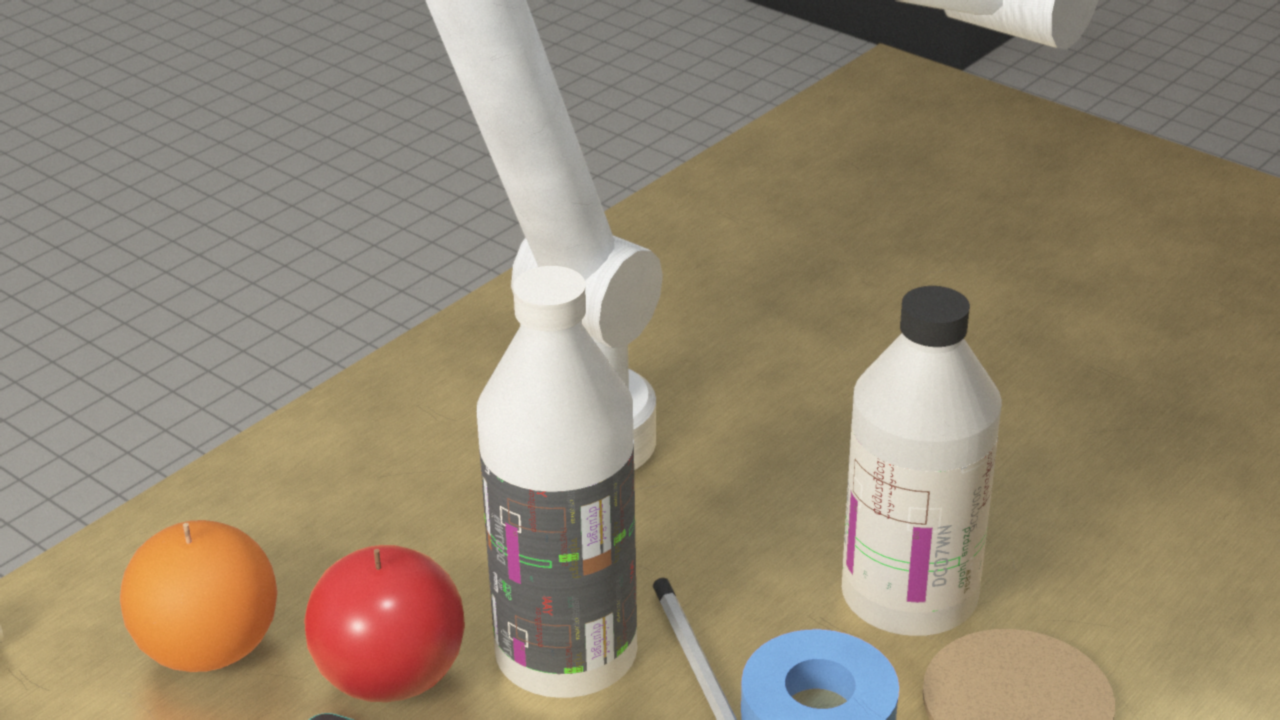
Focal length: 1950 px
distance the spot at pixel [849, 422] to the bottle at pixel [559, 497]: 282 mm.
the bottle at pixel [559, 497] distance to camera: 835 mm.
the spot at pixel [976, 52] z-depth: 2836 mm.
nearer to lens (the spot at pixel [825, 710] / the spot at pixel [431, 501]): The spot at pixel [825, 710].
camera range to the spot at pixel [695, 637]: 927 mm.
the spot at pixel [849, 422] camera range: 1073 mm.
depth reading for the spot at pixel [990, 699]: 894 mm.
